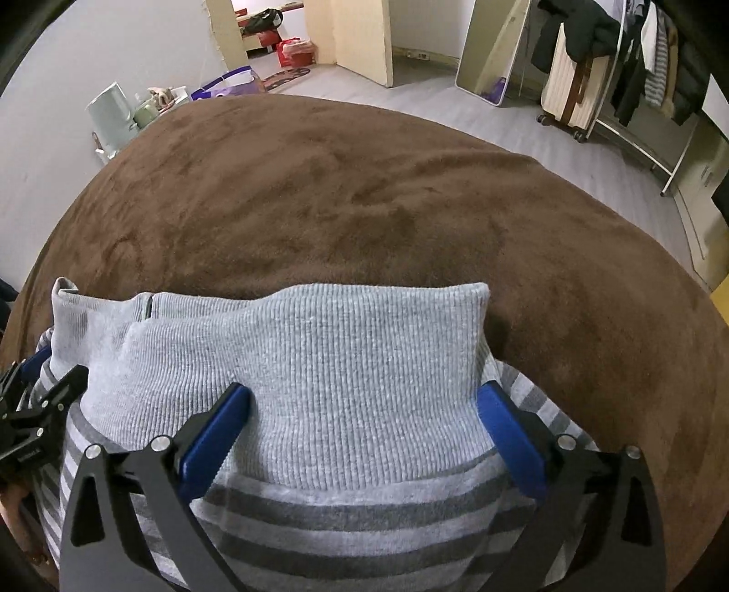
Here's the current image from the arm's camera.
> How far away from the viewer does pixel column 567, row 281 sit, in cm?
In this image, the depth of pixel column 567, row 281 is roughly 13.1 centimeters.
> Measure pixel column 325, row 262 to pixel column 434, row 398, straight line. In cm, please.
The distance separating pixel column 325, row 262 and pixel column 434, row 398 is roughly 8.9 centimeters.
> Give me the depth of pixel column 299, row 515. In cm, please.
In this image, the depth of pixel column 299, row 515 is roughly 8.4 centimeters.
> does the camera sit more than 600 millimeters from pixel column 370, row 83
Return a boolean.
true
